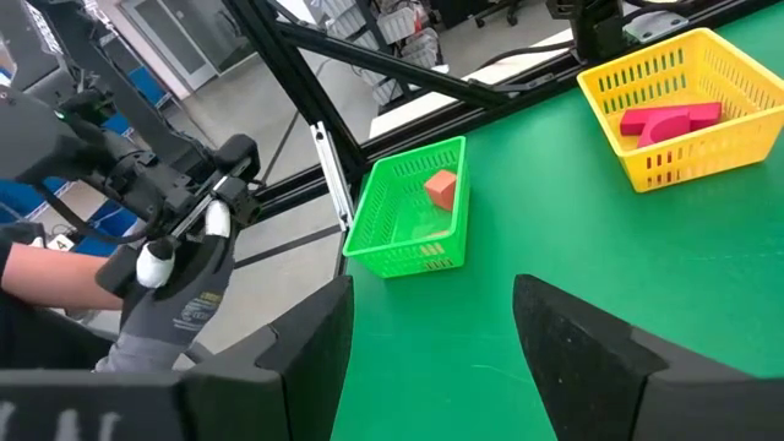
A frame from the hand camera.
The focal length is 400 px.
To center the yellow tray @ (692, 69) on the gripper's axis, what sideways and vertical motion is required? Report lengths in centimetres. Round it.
27 centimetres to the right; 6 centimetres up
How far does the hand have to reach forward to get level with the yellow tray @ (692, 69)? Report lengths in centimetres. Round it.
roughly 31 centimetres
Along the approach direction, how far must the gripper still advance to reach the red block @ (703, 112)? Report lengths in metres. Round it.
roughly 0.25 metres
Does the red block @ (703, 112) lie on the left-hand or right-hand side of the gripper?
right
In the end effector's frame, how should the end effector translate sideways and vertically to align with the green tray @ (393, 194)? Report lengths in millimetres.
11 millimetres to the left; 76 millimetres down
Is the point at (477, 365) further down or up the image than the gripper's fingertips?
down
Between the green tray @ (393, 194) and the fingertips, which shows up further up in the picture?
the green tray @ (393, 194)
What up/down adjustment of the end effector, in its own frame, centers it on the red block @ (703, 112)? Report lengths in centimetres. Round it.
3 centimetres up
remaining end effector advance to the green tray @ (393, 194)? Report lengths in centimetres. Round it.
roughly 35 centimetres
